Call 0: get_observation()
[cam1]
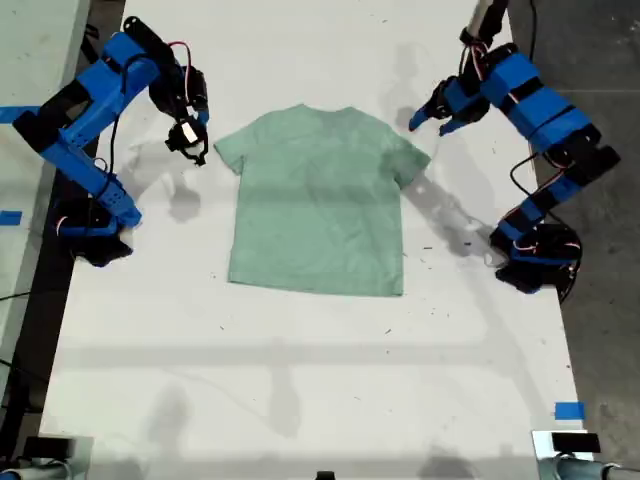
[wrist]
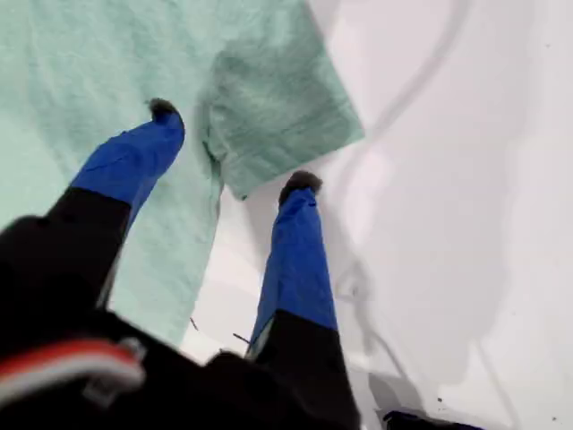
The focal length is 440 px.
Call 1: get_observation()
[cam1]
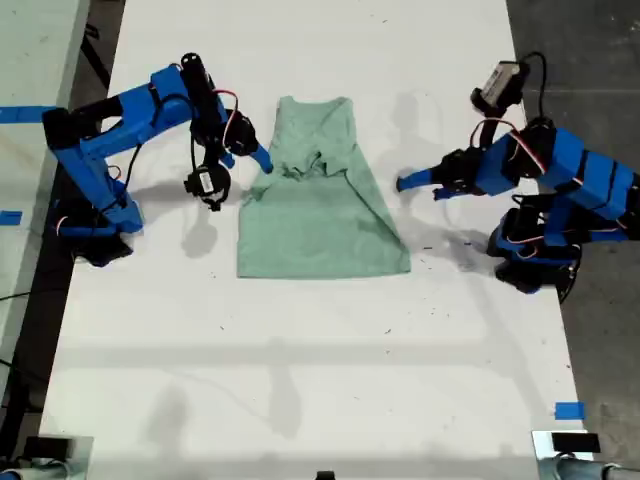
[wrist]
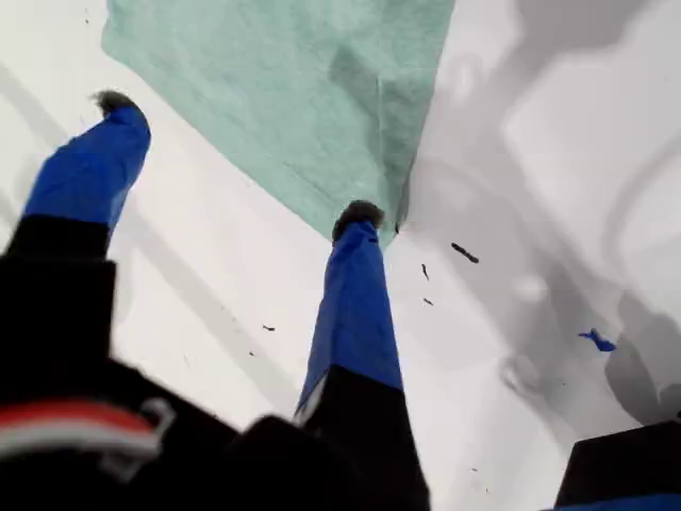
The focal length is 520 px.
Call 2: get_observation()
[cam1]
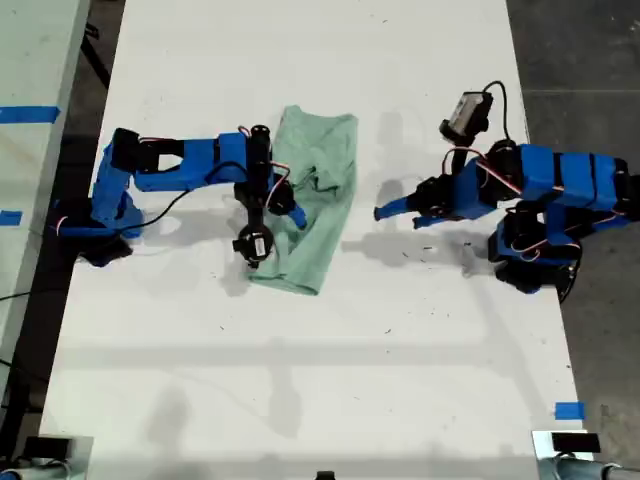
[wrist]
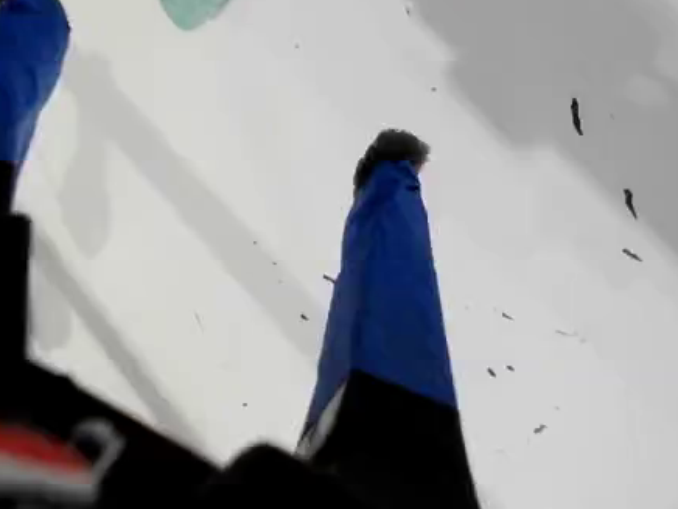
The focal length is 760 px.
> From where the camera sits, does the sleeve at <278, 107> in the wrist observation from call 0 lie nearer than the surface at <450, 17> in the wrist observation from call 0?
nope
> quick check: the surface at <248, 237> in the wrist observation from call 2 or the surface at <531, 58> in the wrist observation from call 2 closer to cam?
the surface at <531, 58> in the wrist observation from call 2
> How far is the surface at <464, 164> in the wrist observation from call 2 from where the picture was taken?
0.223 metres
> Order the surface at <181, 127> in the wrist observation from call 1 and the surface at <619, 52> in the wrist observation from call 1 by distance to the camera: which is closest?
the surface at <619, 52> in the wrist observation from call 1
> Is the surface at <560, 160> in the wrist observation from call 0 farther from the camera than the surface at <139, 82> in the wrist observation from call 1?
nope
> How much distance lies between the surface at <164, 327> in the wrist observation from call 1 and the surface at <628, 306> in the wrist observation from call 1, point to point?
0.324 metres
